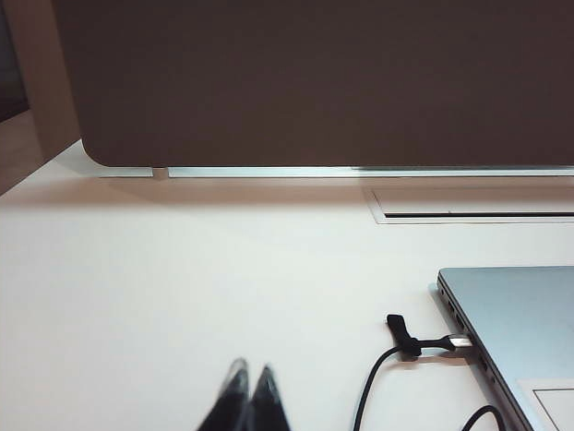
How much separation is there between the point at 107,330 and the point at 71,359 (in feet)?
0.114

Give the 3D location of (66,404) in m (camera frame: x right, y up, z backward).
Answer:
(-0.147, -0.127, -0.284)

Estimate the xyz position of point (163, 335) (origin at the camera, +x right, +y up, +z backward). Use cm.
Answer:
(-10.0, -9.7, -34.2)

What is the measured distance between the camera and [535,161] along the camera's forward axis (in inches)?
24.97

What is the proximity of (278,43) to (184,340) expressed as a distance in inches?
15.20

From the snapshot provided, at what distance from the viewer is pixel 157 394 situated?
0.291 m

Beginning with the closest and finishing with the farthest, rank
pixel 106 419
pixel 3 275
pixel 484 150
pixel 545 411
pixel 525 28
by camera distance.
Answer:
pixel 545 411, pixel 106 419, pixel 3 275, pixel 525 28, pixel 484 150

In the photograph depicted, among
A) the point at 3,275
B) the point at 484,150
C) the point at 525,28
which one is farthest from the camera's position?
the point at 484,150

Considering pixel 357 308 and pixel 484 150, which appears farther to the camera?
pixel 484 150

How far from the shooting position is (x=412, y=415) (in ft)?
0.902

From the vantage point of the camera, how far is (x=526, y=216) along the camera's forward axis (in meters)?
0.533

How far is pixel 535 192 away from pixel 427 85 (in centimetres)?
22.2

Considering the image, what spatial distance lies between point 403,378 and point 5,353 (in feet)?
0.991

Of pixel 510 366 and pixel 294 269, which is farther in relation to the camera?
pixel 294 269

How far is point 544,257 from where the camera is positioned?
17.46 inches

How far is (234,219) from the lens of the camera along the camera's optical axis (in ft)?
1.730

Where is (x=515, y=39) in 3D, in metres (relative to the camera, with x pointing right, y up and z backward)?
(0.296, 0.229, -0.541)

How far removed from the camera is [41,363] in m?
0.317

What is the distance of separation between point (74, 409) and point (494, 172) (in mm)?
635

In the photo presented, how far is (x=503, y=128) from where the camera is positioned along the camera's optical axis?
0.606 meters

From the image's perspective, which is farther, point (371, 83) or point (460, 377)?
point (371, 83)

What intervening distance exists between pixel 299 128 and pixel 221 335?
349 millimetres

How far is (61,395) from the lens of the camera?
0.291 meters
